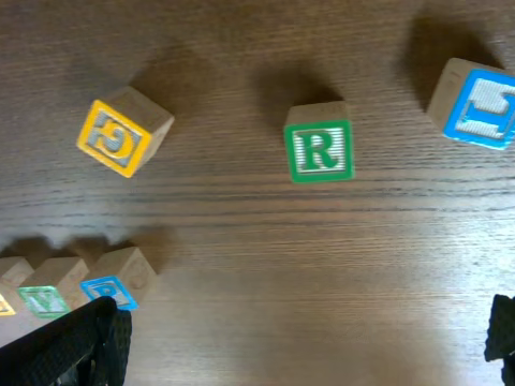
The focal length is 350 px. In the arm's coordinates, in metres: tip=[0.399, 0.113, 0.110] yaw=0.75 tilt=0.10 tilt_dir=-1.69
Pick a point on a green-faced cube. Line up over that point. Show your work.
Green-faced cube: at (319, 139)
Spot straight below the gripper: (305, 178)
Gap right in the picture ≈ 0.006 m
Gap up in the picture ≈ 0.019 m
Picture right, in the arm's axes = (cos(yaw), sin(yaw)) = (cos(0.75), sin(0.75)) = (0.732, 0.682)
Picture up, in the arm's axes = (-sin(yaw), cos(yaw)) = (-0.682, 0.732)
Move = gap right × picture right + gap up × picture up = 0.006 × (0.732, 0.682) + 0.019 × (-0.682, 0.732) = (-0.009, 0.018) m
Target = tip + move = (0.399, 0.113) + (-0.009, 0.018) = (0.390, 0.131) m
Length of the move = √((-0.009)² + 0.018²) = 0.02012 m
Lined up before the move (within 0.02 m)? 0.02012 ≥ 0.02, so no
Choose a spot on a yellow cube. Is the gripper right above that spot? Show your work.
Yellow cube: at (128, 123)
Spot straight below the gripper: (305, 178)
Gap right in the picture ≈ -0.086 m
Gap up in the picture ≈ 0.025 m
Picture right, in the arm's axes = (cos(yaw), sin(yaw)) = (cos(0.75), sin(0.75)) = (0.732, 0.682)
Picture up, in the arm's axes = (-sin(yaw), cos(yaw)) = (-0.682, 0.732)
Move = gap right × picture right + gap up × picture up = -0.086 × (0.732, 0.682) + 0.025 × (-0.682, 0.732) = (-0.080, -0.040) m
Target = tip + move = (0.399, 0.113) + (-0.080, -0.040) = (0.319, 0.073) m
Length of the move = √((-0.080)² + (-0.040)²) = 0.089 m
Lined up (within 0.02 m)? 0.089 ≥ 0.02, so no
